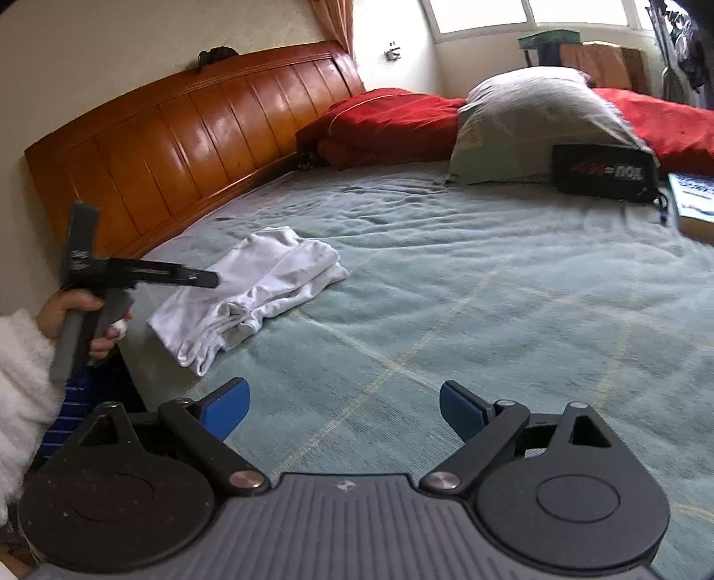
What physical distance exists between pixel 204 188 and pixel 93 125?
1.581 feet

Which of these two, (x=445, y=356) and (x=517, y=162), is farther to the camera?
(x=517, y=162)

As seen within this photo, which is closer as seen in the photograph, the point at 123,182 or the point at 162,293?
the point at 162,293

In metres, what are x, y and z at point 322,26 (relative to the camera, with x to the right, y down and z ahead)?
(-0.121, -1.414, 1.228)

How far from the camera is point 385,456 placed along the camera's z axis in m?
0.209

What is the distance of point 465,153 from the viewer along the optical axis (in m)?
0.607

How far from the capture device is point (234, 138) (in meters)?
1.064

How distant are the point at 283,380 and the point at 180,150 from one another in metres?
1.012

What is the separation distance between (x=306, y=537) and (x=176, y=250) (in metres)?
0.908

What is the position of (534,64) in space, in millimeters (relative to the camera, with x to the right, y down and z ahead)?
(1054, -1363, 1265)

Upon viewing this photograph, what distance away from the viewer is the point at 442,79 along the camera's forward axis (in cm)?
208.2

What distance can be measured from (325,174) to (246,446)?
0.933 m

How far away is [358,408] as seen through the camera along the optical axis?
0.250m

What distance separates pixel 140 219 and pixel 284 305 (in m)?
0.831

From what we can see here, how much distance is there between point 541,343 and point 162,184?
1113 mm

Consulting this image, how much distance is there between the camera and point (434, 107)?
940mm

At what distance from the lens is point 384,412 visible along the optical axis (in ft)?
0.788

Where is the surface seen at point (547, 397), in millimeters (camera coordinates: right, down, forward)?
(145, 65, 202)

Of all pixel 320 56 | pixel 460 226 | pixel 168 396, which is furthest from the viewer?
pixel 320 56

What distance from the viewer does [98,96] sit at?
28.07 inches

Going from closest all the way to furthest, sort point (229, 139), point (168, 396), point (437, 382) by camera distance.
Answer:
point (437, 382), point (168, 396), point (229, 139)

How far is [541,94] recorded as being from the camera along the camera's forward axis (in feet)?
1.688
